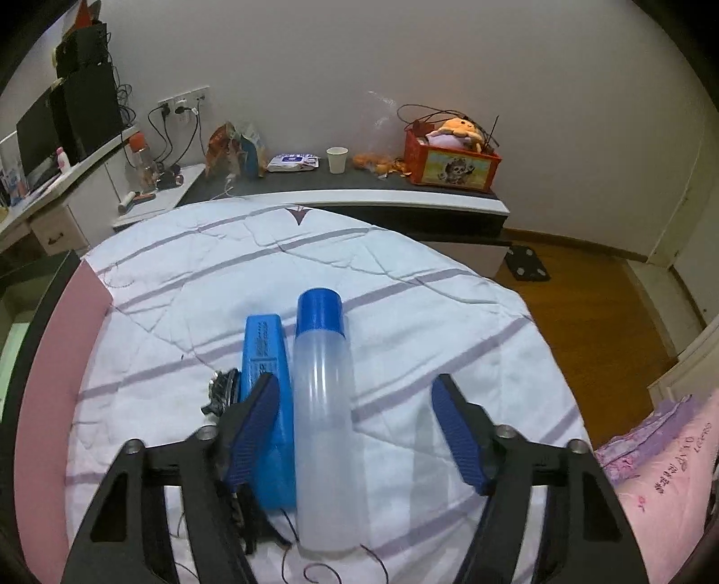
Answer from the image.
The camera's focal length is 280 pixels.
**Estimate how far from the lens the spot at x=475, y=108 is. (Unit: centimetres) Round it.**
Approx. 83cm.

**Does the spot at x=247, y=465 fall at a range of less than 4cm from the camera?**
No.

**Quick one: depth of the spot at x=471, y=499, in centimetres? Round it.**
Approx. 10cm.

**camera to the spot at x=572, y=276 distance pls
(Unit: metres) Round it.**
Approx. 1.29m.

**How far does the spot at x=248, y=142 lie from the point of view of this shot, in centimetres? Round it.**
Approx. 80cm.

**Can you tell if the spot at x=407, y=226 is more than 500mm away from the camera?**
Yes.

